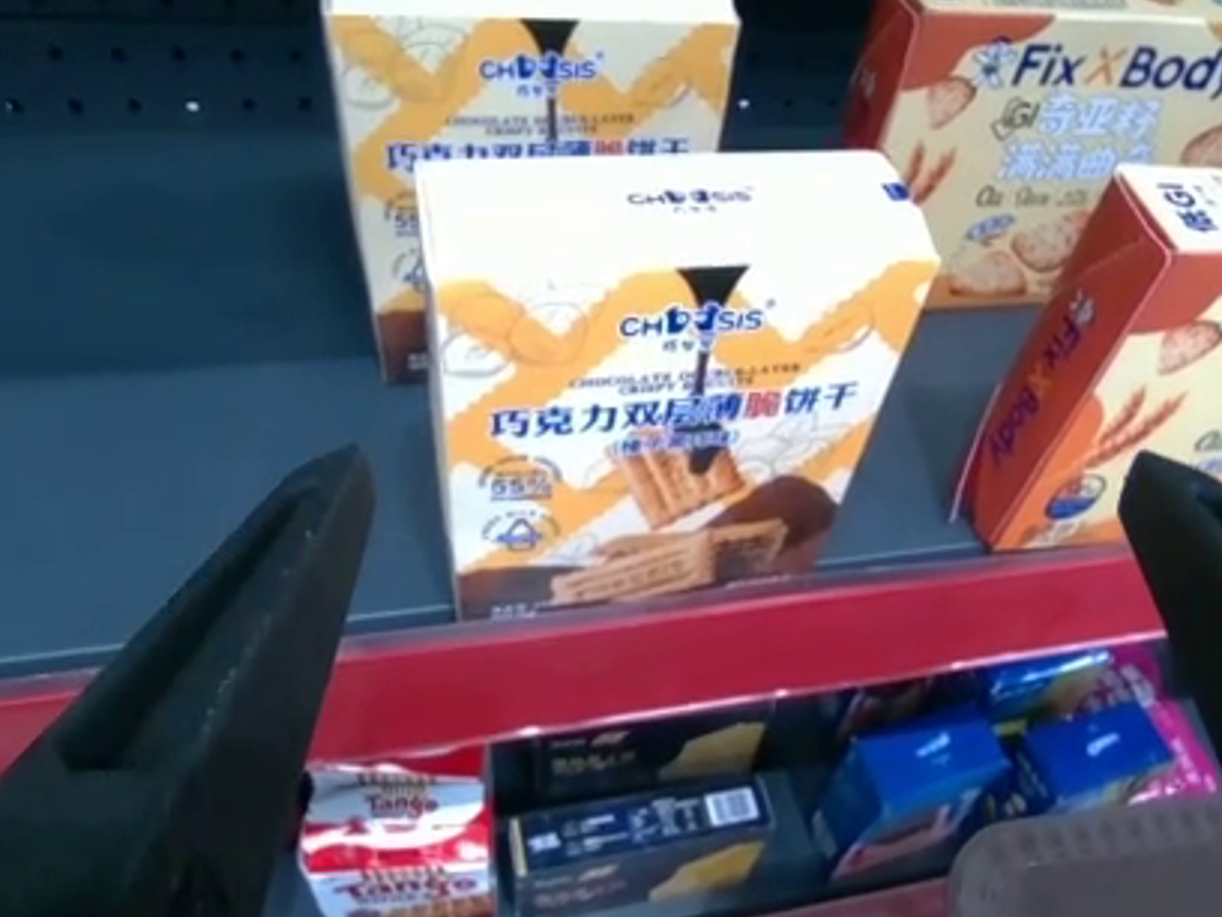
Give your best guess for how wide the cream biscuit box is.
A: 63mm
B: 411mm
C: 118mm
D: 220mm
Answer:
C
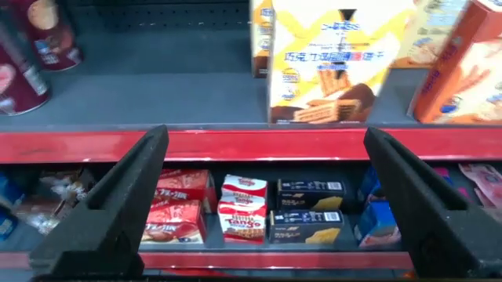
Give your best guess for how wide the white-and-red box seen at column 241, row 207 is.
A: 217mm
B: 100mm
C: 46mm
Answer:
B
